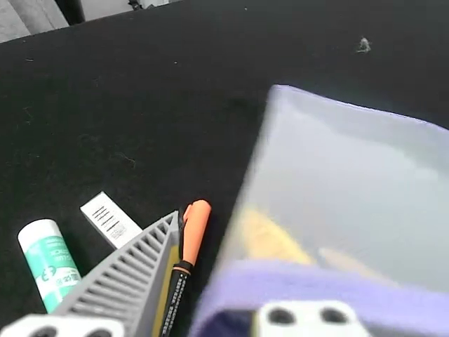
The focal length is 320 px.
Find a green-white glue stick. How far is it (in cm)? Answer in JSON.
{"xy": [46, 262], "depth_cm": 16.4}
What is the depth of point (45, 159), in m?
0.233
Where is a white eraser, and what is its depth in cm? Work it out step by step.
Position in the image: (109, 218)
Opposite edges: (99, 230), (121, 209)
Span in the image = √((121 - 99)² + (230 - 209)²) = 30 px
Physical span ≈ 1.7 cm
Depth = focal length · physical span / span in the image = 320 · 1.7 / 30 = 18.1 cm
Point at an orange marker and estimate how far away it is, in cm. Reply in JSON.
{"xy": [191, 239], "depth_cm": 18.6}
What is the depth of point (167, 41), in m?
0.332
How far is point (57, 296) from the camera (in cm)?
15.5
